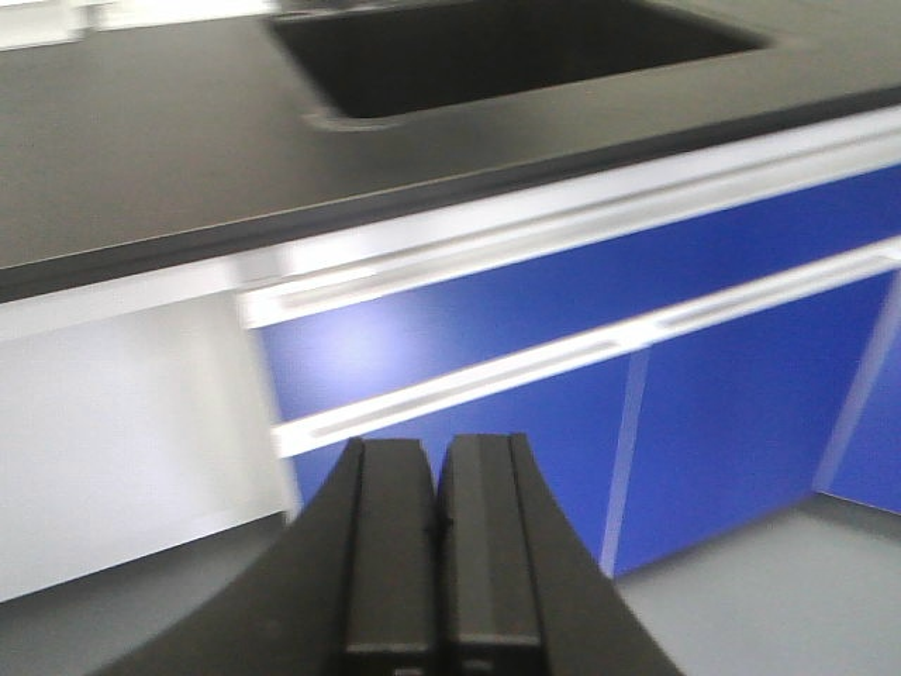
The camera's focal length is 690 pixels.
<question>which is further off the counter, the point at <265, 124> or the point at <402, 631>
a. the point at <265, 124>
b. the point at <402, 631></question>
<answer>b</answer>
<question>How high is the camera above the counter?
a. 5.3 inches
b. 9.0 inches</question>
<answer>b</answer>
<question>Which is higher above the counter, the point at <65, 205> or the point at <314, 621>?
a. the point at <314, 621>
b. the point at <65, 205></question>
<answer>a</answer>
